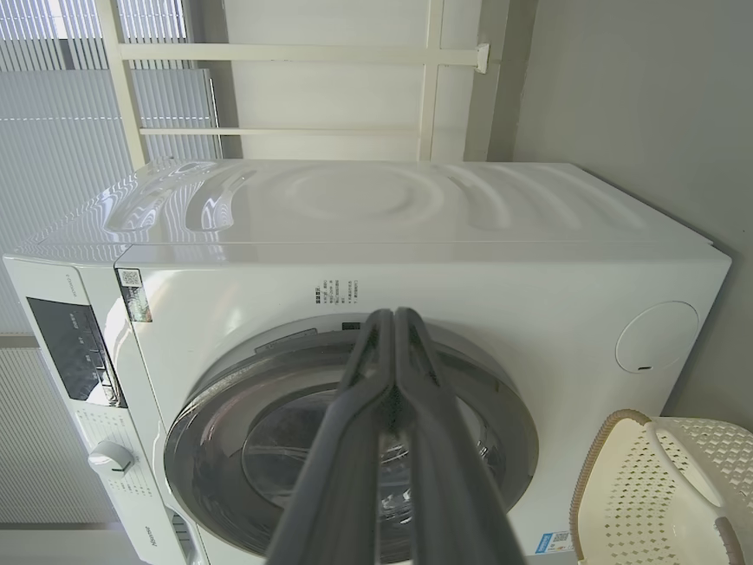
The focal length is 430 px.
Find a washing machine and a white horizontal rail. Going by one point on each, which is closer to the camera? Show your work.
Washing machine: at (202, 286), depth ≈ 41.4 cm
White horizontal rail: at (456, 59), depth ≈ 99.0 cm
Compare the depths: 41.4 < 99.0
Answer: washing machine
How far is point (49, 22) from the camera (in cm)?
92.4
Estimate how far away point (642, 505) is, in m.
0.567
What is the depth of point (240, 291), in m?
0.419
